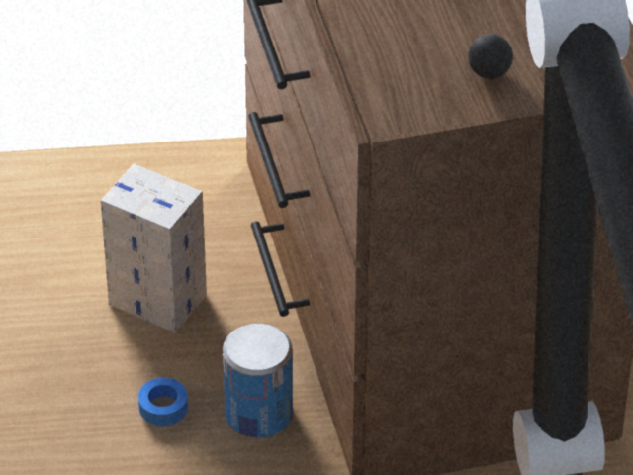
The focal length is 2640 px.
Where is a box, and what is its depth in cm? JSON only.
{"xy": [154, 247], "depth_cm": 287.6}
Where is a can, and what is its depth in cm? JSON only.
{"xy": [258, 380], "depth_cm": 277.9}
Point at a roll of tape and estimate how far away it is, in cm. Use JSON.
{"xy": [161, 390], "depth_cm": 288.5}
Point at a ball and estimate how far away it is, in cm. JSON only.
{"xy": [491, 56], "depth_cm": 247.6}
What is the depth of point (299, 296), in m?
2.934
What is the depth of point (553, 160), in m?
2.386
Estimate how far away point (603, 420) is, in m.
2.819
